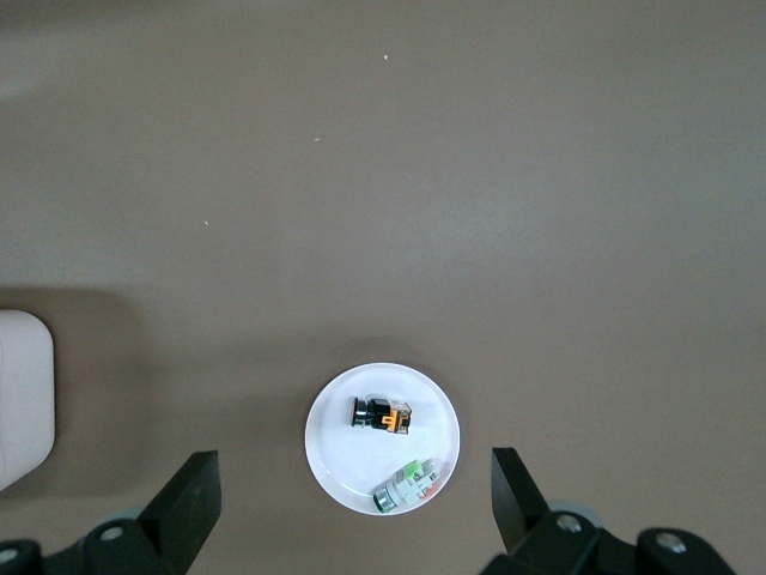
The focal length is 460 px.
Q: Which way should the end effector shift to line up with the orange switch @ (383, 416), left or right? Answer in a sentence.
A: To bring the tool in line with the orange switch @ (383, 416), nudge it right.
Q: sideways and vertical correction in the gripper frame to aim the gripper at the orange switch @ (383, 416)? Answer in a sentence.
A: The in-plane displacement from the gripper axis to the orange switch @ (383, 416) amounts to 1.2 cm to the right and 12.6 cm down.
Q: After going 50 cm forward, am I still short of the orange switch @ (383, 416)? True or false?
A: false
